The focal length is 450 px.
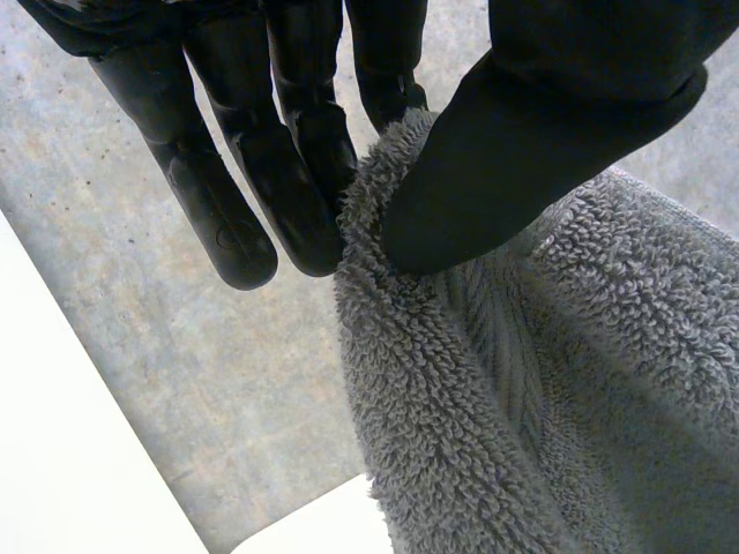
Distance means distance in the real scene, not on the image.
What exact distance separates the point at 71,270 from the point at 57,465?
0.870 ft

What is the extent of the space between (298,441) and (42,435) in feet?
1.091

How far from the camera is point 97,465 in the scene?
20.85 inches

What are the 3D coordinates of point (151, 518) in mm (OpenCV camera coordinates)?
(-278, 303, 571)

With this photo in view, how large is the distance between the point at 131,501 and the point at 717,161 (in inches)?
41.54

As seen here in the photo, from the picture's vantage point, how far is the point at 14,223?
59.6cm

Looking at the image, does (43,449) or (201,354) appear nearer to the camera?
(43,449)

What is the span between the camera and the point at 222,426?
67.0 centimetres

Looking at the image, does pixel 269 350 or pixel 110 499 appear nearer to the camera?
pixel 110 499

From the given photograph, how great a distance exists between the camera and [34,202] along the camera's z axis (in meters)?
0.600

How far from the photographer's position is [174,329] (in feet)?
2.120

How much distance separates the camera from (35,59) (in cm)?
58.5

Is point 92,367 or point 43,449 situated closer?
point 43,449

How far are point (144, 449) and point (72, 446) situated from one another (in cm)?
15.1

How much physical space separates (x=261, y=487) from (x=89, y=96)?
1.993 ft

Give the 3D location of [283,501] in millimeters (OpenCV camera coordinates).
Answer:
(-134, 341, 696)

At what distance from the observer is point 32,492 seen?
1.406ft

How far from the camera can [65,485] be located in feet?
1.539

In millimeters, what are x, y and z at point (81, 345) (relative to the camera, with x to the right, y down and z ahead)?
(-397, 89, 618)

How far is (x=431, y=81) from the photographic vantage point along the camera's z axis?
685mm

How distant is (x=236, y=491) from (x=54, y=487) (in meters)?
0.277
